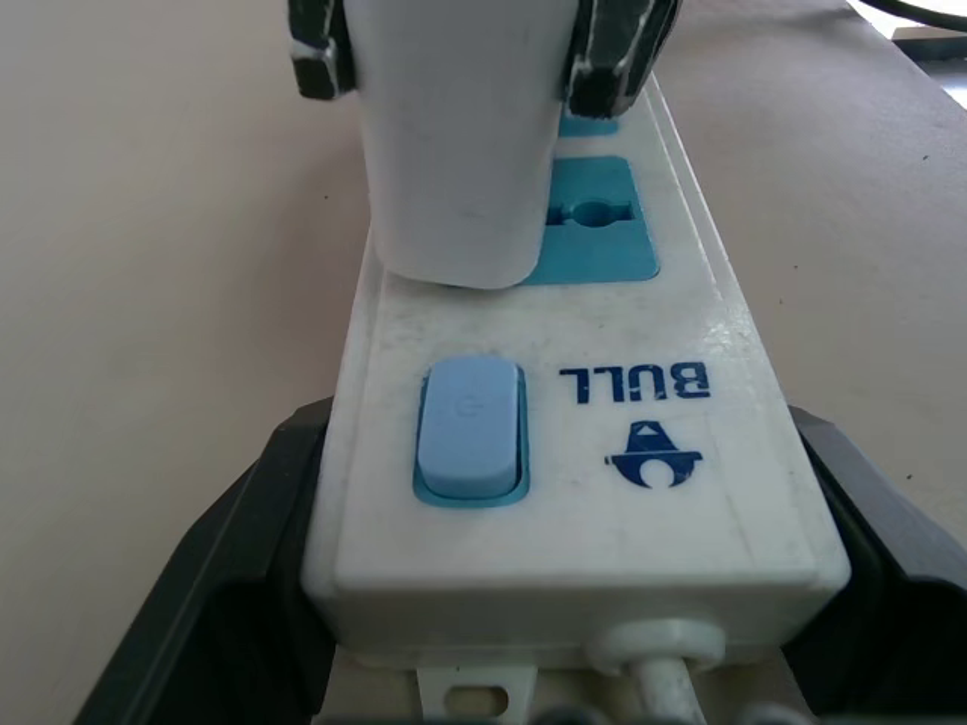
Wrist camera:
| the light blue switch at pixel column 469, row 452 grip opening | 1 centimetre |
